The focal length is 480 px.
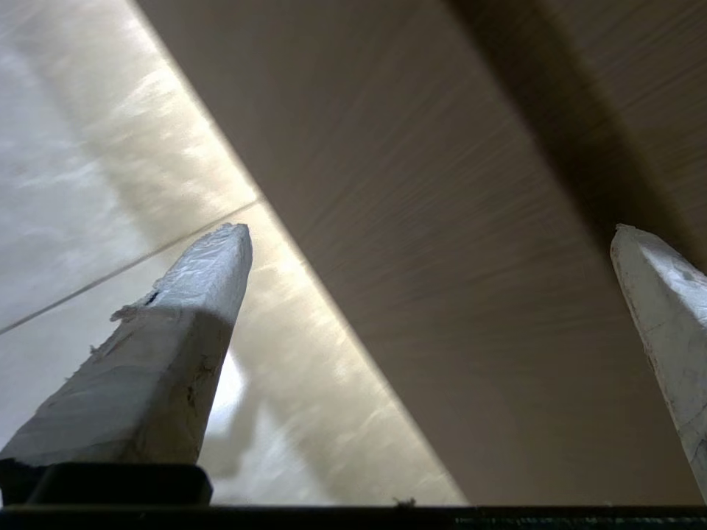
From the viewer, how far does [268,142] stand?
1.100 ft

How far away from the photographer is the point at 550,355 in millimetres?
214

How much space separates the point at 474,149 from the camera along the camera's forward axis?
0.612 feet

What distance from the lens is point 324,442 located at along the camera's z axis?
0.561 metres

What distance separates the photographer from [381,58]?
0.202 metres

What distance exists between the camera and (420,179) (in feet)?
0.731

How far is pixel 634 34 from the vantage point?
0.118 meters

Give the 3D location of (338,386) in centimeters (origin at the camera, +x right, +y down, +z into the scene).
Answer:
(-1.6, 14.8, 58.1)

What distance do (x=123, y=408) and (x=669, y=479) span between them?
223 mm

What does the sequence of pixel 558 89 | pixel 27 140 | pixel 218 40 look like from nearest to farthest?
pixel 558 89
pixel 218 40
pixel 27 140

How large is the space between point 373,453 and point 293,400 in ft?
0.390

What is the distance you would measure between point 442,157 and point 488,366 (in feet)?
0.405

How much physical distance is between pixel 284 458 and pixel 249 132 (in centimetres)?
36.6

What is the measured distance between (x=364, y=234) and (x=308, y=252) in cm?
9.3

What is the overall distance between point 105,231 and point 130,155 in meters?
0.093

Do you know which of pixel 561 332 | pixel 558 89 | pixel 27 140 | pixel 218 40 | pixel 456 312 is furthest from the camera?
pixel 27 140

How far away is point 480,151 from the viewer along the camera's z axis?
0.185 metres

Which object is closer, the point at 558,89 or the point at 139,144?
the point at 558,89

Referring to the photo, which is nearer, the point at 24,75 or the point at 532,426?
the point at 532,426

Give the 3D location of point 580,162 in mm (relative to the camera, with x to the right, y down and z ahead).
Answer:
(75, -34, 151)

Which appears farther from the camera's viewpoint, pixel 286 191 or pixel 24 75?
pixel 24 75

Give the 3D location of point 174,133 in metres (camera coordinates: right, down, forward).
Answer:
(-0.209, -0.155, 0.587)

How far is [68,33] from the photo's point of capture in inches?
22.56
